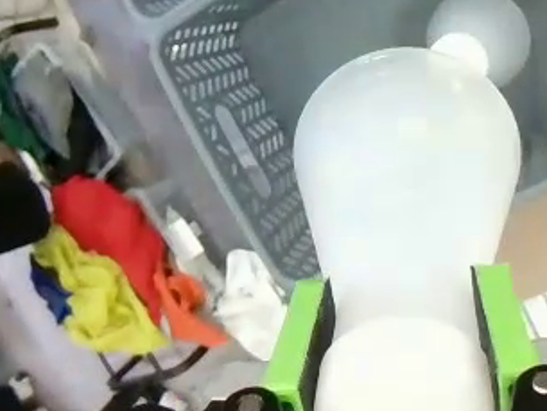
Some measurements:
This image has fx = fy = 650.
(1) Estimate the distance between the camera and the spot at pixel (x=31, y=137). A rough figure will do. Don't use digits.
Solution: Sixty-eight inches.
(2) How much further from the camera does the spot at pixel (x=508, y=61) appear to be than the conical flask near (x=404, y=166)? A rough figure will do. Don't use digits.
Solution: Eleven inches.
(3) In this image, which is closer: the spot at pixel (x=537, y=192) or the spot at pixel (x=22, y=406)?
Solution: The spot at pixel (x=537, y=192).
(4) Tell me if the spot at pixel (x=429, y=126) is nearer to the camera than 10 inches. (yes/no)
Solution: Yes.
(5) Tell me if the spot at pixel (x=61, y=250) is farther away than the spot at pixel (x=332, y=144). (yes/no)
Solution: Yes.
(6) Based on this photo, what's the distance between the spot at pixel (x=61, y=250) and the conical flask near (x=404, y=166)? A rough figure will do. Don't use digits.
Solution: Sixty-four inches.
